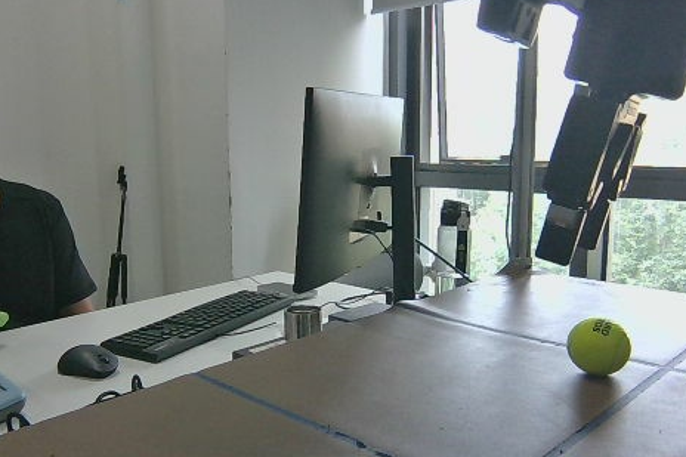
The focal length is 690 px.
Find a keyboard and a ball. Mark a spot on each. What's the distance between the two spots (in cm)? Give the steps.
Keyboard: pixel (170, 336), depth ≈ 126.4 cm
Ball: pixel (598, 340), depth ≈ 77.3 cm
Difference across the image ≈ 56.3 cm
Depth difference = 126.4 - 77.3 = 49.1 cm
Distance = √(difference across the image² + depth difference²) = √(56.3² + 49.1²) = 74.7 cm
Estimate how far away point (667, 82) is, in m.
0.40
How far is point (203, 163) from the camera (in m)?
2.54
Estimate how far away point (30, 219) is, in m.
1.49
